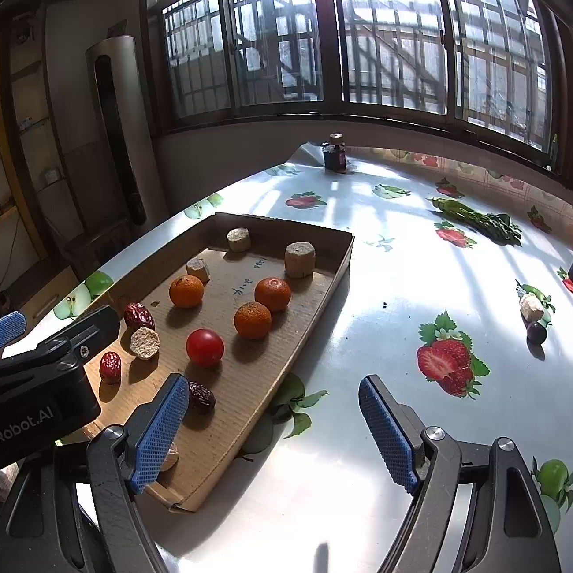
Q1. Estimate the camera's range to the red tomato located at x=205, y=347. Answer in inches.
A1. 7.8 in

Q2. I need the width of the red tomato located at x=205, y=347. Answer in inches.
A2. 1.2 in

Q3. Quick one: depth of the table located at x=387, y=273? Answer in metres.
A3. 0.287 m

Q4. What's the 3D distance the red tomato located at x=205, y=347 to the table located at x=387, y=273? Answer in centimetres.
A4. 21.3 cm

